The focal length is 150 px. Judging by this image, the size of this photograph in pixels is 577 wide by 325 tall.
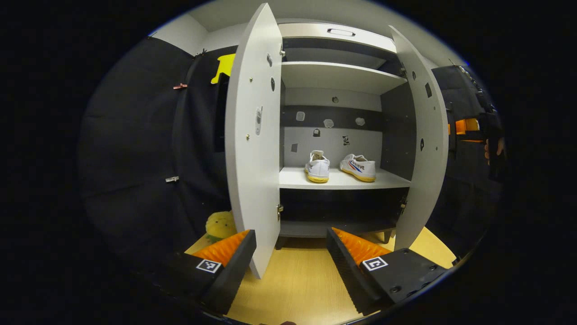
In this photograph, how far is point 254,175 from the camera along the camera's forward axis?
0.23m

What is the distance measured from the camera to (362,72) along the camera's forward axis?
376 millimetres

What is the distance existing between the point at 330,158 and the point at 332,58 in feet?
1.88

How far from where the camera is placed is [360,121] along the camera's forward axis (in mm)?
604

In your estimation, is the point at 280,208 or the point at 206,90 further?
the point at 206,90

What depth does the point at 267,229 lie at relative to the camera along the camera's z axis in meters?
0.29

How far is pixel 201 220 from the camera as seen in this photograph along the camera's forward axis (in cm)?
85.0

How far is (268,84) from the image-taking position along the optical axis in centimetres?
25.6

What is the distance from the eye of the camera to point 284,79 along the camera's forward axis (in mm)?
518

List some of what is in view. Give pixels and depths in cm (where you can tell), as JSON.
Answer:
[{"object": "yellow soft toy", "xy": [219, 225], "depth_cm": 49.0}, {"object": "wooden floor", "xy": [306, 279]}]

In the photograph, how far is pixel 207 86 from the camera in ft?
2.39

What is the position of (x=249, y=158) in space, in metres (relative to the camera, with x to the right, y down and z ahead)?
(-0.055, -0.009, 0.200)

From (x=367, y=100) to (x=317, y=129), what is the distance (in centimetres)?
32.5

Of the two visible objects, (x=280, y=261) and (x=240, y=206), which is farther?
(x=280, y=261)

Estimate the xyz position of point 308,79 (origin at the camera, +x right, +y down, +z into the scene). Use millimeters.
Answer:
(85, -405, 510)

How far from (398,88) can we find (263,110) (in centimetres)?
56.8

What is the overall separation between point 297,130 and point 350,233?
52.6 centimetres

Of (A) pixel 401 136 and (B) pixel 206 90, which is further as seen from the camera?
(B) pixel 206 90
